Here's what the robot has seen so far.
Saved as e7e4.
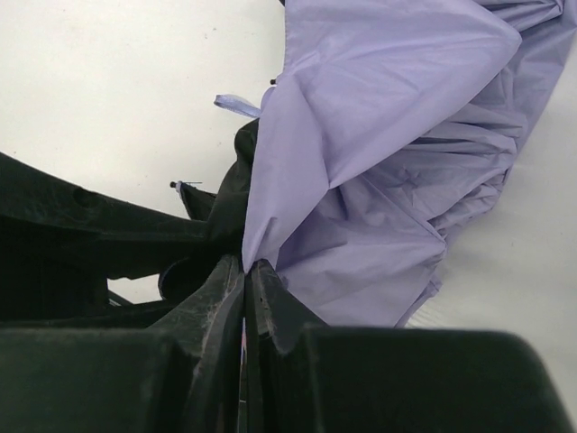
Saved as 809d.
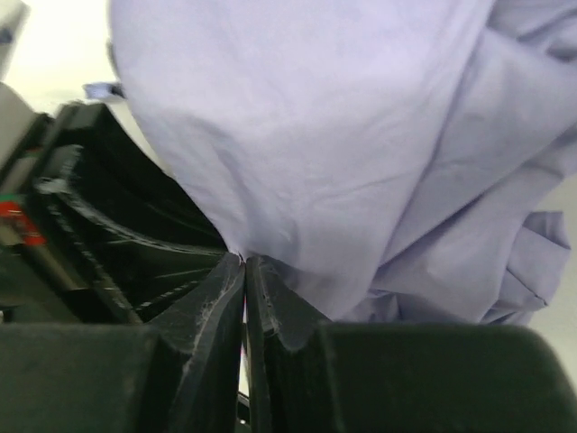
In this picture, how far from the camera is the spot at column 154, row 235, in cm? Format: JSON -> {"value_cm": 15.6}
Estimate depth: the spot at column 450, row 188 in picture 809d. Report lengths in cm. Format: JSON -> {"value_cm": 13.4}
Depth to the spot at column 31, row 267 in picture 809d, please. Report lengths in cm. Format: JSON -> {"value_cm": 13.7}
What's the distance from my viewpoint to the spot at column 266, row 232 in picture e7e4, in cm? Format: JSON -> {"value_cm": 14.0}
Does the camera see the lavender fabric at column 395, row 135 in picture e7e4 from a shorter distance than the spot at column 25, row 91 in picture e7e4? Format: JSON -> {"value": true}
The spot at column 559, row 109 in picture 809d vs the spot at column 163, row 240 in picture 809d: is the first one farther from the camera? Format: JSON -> {"value": false}
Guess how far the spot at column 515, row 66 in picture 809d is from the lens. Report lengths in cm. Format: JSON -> {"value_cm": 12.1}
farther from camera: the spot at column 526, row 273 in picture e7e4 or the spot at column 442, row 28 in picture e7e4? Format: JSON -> {"value": "spot at column 526, row 273 in picture e7e4"}
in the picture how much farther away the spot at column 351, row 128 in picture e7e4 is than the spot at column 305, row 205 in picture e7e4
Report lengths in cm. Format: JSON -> {"value_cm": 4.0}
